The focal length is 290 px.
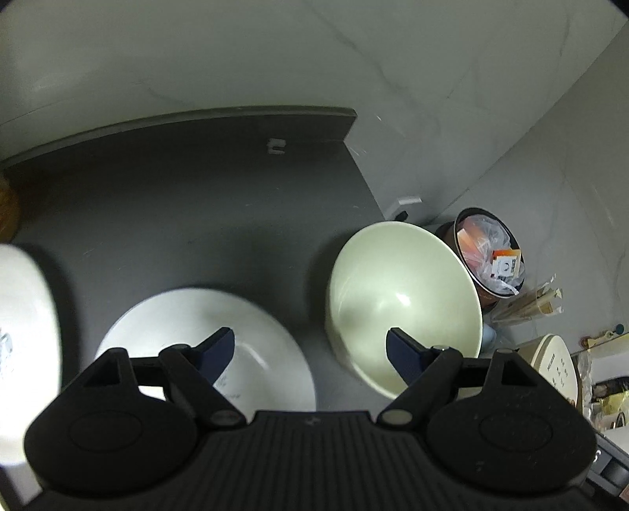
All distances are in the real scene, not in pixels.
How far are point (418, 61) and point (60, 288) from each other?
45.1 centimetres

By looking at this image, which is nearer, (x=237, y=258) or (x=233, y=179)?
(x=237, y=258)

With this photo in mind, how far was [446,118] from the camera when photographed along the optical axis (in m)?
0.41

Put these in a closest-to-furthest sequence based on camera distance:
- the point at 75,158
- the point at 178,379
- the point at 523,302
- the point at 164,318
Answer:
1. the point at 178,379
2. the point at 164,318
3. the point at 75,158
4. the point at 523,302

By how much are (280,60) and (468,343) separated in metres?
0.31

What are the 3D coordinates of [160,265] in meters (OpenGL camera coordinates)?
(-0.129, -0.004, -0.230)

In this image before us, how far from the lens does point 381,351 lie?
10.12 inches

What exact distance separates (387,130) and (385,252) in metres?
0.25

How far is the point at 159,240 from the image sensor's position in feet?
0.78

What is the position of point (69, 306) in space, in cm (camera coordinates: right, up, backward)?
(-20.8, -3.9, -18.6)

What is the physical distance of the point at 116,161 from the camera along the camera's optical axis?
9.68 inches

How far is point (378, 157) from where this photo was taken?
460mm

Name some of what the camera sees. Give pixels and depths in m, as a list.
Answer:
- white plate (260, 334): 0.212 m
- cream bowl (405, 287): 0.266 m
- marble wall (275, 59): 0.234 m
- dark table (189, 204): 0.261 m

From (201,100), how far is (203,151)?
0.06 metres

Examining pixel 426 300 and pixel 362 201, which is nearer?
pixel 426 300

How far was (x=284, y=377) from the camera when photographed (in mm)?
206

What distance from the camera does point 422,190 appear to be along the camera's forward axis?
0.65 metres

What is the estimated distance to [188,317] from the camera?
20.1 centimetres
